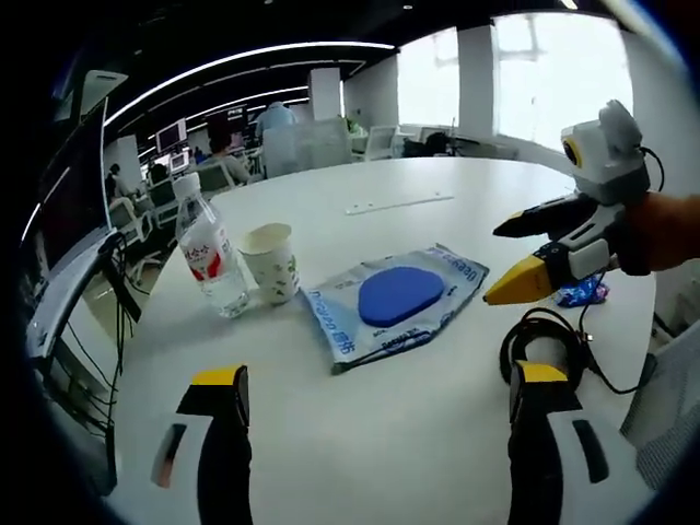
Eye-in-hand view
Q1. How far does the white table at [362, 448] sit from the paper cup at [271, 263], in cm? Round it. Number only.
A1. 20

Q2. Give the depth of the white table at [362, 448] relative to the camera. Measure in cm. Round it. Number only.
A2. 14

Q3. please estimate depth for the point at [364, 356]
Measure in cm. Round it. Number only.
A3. 20

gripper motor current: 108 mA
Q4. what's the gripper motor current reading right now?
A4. 108 mA

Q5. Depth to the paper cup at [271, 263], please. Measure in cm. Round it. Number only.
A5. 23

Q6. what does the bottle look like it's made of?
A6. it looks like clear plastic.

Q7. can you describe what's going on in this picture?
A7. it's a fisheye view of a big table in an open office, with a bottle, a cup and a flat packet with a blue object lying on it. gripper jaws show at the bottom, and another gripper-like device with yellow tips reaches in from the right. people are sitting at desks in the background.

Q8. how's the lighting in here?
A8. bright, with blown-out windows

